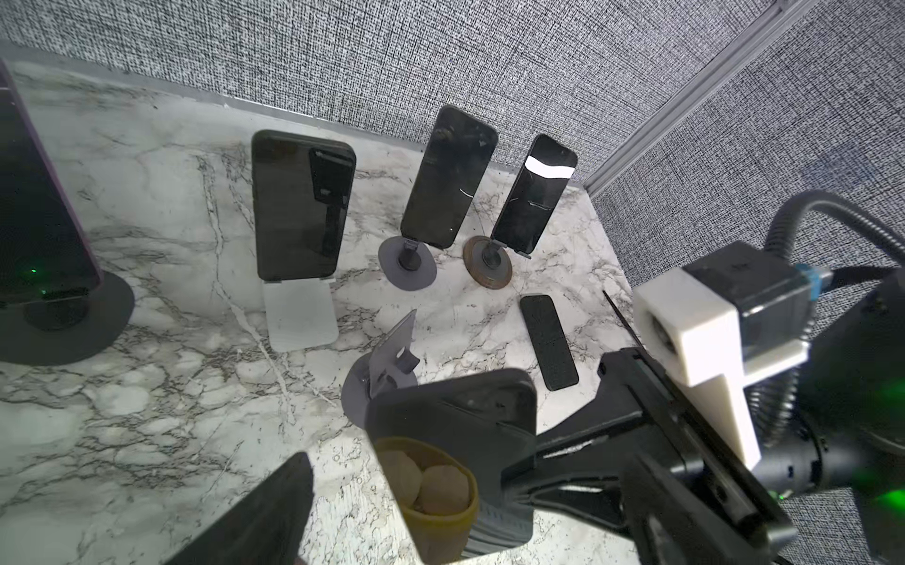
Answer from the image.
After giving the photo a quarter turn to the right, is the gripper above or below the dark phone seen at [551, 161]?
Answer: above
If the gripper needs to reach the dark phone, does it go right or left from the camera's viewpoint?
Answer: right
